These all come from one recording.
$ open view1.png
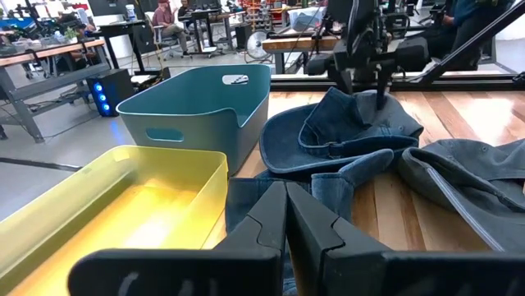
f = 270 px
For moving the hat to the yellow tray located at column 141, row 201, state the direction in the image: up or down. down
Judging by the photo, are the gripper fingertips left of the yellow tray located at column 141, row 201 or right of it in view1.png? right
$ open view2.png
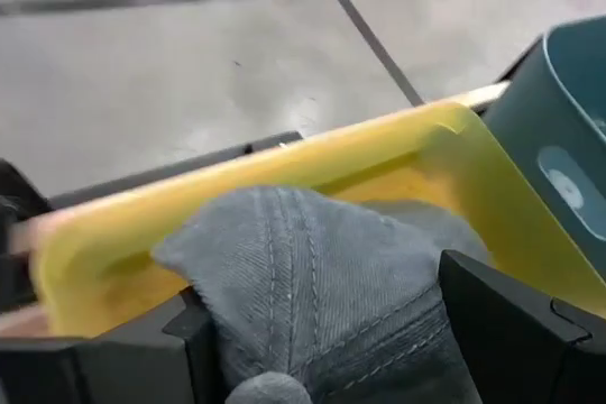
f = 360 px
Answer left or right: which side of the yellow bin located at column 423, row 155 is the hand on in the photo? left
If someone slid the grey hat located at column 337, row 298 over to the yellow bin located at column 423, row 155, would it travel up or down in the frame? up
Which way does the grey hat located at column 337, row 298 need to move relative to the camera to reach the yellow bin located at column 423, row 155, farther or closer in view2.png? farther
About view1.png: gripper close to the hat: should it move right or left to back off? left
